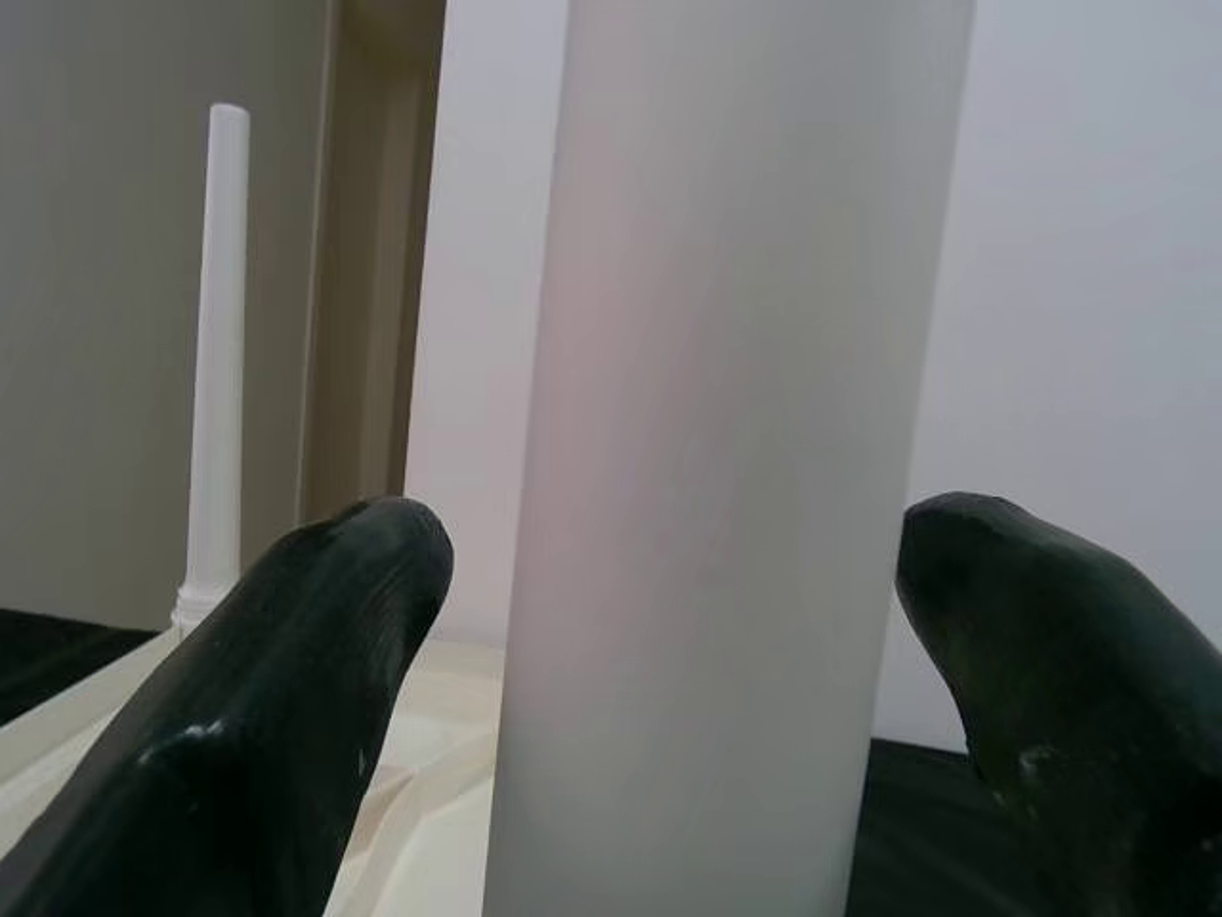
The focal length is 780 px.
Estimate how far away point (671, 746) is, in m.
0.07
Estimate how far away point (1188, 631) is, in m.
0.06
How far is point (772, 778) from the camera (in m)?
0.07
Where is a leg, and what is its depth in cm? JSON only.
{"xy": [724, 461], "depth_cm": 7.1}
